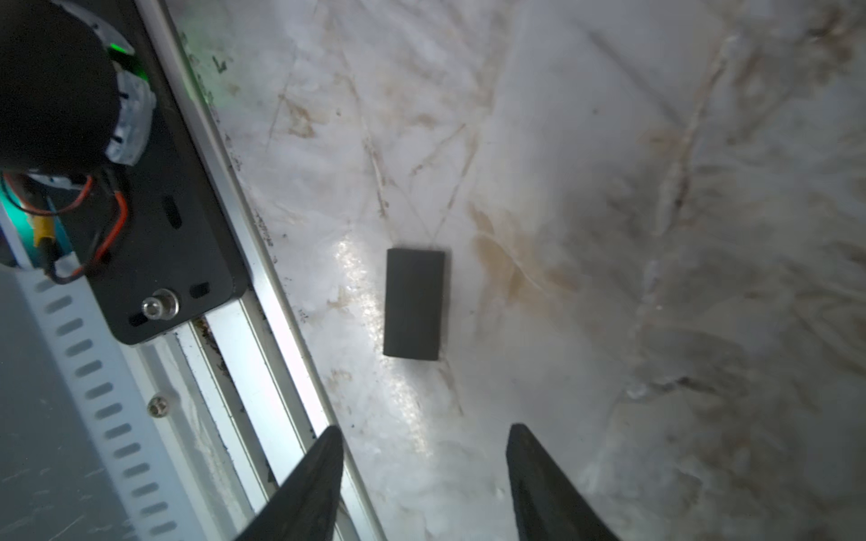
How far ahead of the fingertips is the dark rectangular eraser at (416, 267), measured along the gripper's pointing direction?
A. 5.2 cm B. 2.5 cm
A. 5.2 cm
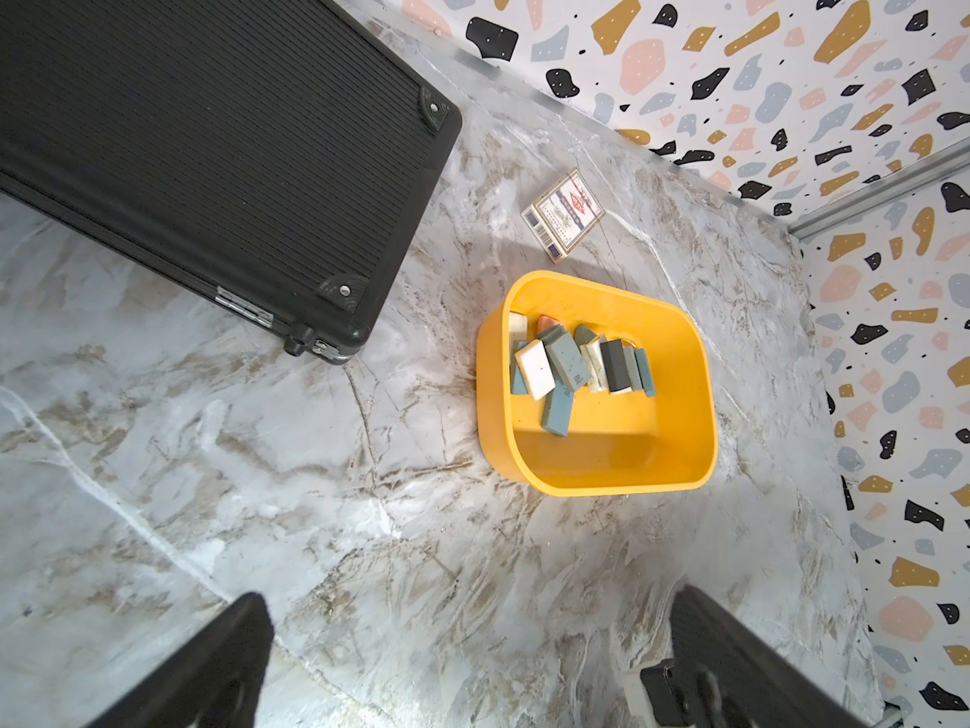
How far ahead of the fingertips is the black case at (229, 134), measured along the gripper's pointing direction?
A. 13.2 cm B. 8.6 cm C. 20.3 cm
C. 20.3 cm
